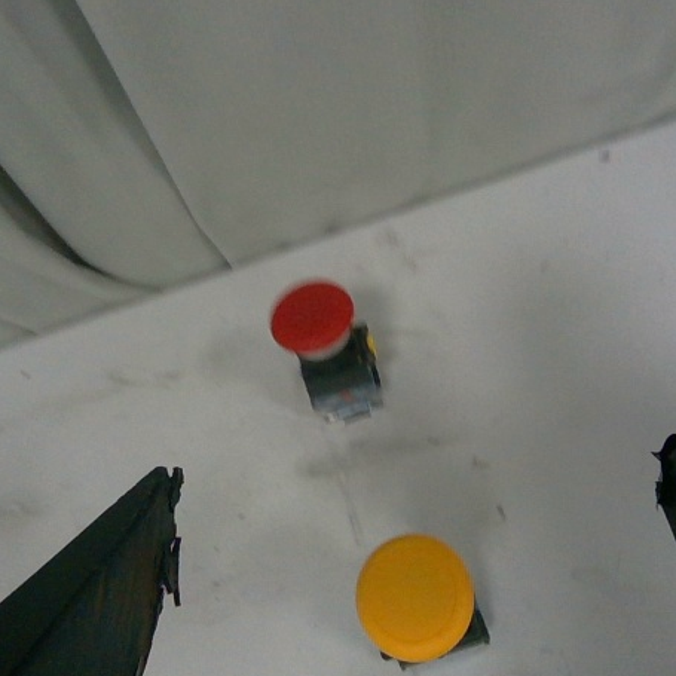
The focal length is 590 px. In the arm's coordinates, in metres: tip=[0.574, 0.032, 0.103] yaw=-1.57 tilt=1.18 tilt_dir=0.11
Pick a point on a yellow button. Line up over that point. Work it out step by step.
Yellow button: pixel (415, 589)
Where the gripper would land: (454, 609)
Error right in the picture: about -0.012 m
Error up in the picture: about 0.007 m
Picture right, in the arm's axes = (cos(yaw), sin(yaw)) = (cos(-1.57), sin(-1.57)) = (0.001, -1.000)
Picture up, in the arm's axes = (-sin(yaw), cos(yaw)) = (1.000, 0.001)
Move = error right * picture right + error up * picture up = -0.012 * (0.001, -1.000) + 0.007 * (1.000, 0.001) = (0.007, 0.012) m
Target = tip + move = (0.574, 0.032) + (0.007, 0.012) = (0.581, 0.044) m
Distance to move = sqrt(0.007^2 + 0.012^2) = 0.014 m
Already lined up (within 0.02 m)? 0.014 < 0.02, so yes
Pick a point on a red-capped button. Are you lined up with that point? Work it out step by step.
Red-capped button: pixel (312, 315)
Where the gripper would land: (454, 609)
Error right in the picture: about -0.050 m
Error up in the picture: about 0.122 m
Picture right, in the arm's axes = (cos(yaw), sin(yaw)) = (cos(-1.57), sin(-1.57)) = (0.001, -1.000)
Picture up, in the arm's axes = (-sin(yaw), cos(yaw)) = (1.000, 0.001)
Move = error right * picture right + error up * picture up = -0.050 * (0.001, -1.000) + 0.122 * (1.000, 0.001) = (0.122, 0.050) m
Target = tip + move = (0.574, 0.032) + (0.122, 0.050) = (0.696, 0.082) m
Distance to move = sqrt(0.122^2 + 0.050^2) = 0.132 m
Lined up (within 0.02 m)? 0.132 >= 0.02, so no
